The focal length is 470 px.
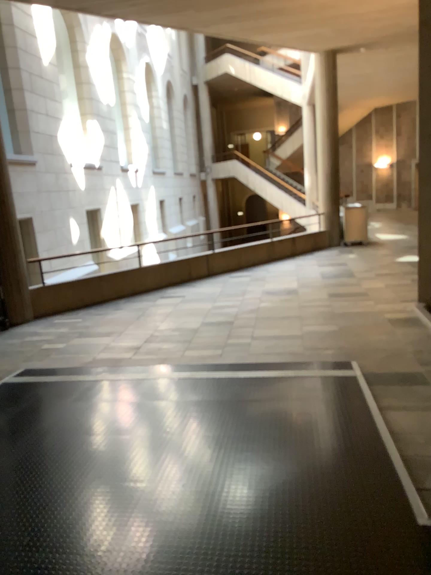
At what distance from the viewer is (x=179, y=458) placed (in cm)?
298

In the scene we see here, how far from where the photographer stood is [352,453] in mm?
2926

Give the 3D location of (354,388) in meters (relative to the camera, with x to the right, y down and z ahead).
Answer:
(1.20, 0.92, 4.02)

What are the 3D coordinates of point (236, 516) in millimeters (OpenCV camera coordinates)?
(108, 1198, 2387)

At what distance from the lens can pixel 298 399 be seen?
12.5ft

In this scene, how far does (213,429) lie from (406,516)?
141 cm

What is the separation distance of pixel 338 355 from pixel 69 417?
8.87ft

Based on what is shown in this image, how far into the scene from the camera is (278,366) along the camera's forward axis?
461 cm

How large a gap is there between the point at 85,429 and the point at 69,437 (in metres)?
0.14

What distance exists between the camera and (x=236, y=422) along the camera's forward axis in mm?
3439

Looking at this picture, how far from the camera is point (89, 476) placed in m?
2.85

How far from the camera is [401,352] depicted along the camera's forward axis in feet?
15.9

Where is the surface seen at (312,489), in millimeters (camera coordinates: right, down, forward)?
(534, 1142, 2568)

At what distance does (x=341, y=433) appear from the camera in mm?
3197

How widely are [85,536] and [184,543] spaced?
19.5 inches

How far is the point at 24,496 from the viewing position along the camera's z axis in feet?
8.86
